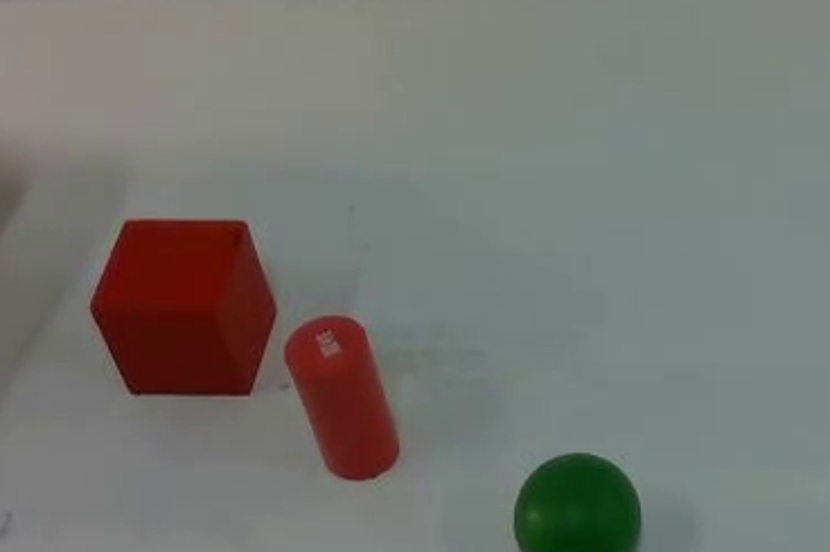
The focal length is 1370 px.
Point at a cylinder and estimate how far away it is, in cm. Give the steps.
Pixel: (330, 354)
Opposite edges: (305, 409), (383, 386)
Apparent size = √((383 − 305)² + (409 − 386)²) = 81 px
Real size ≈ 2.8 cm
Depth = focal length × real size ÷ apparent size = 1370 × 2.8 ÷ 81 = 47.4 cm
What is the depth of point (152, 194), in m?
0.629
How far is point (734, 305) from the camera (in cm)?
56.0
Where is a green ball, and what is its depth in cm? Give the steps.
Pixel: (576, 512)
Opposite edges: (515, 517), (639, 517)
Apparent size = 639 − 515 = 124 px
Real size ≈ 4.2 cm
Depth = focal length × real size ÷ apparent size = 1370 × 4.2 ÷ 124 = 46.4 cm
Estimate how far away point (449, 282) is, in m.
0.579
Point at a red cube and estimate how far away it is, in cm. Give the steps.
Pixel: (186, 309)
Opposite edges: (91, 308), (274, 308)
Apparent size = 274 − 91 = 183 px
Real size ≈ 7.3 cm
Depth = focal length × real size ÷ apparent size = 1370 × 7.3 ÷ 183 = 54.7 cm
